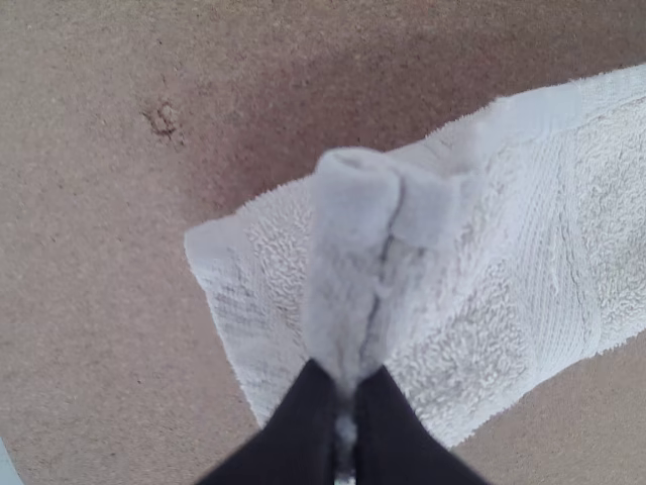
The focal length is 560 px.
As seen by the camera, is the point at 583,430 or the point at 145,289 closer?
the point at 145,289

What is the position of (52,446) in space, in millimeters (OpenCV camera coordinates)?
(-131, 86, 200)

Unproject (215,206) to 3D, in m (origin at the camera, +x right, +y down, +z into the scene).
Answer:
(-0.048, -0.017, 0.199)

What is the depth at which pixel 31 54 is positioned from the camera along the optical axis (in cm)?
17.7

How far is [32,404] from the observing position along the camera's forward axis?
0.642 feet

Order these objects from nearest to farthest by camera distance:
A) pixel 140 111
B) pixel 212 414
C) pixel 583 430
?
pixel 140 111 < pixel 212 414 < pixel 583 430

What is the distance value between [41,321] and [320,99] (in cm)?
14.2

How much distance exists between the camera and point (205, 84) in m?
0.192

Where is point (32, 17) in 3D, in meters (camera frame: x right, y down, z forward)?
(-0.132, -0.098, 0.174)

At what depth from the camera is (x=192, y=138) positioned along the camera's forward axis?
19.4 cm

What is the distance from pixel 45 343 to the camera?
0.637 ft

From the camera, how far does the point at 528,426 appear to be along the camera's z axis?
0.798 feet

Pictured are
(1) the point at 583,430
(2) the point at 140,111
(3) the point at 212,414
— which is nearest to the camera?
(2) the point at 140,111

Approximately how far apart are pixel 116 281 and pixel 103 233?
0.019 m

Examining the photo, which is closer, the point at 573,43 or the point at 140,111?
the point at 140,111

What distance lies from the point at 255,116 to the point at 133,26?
0.207 feet

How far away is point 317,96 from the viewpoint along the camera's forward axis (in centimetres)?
19.9

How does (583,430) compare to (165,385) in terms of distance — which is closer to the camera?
(165,385)

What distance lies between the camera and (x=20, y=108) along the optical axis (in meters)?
0.180

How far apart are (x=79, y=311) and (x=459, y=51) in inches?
7.18

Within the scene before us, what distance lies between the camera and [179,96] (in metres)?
0.191

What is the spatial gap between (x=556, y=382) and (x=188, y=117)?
0.653 ft

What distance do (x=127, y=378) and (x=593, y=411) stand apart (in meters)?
0.221
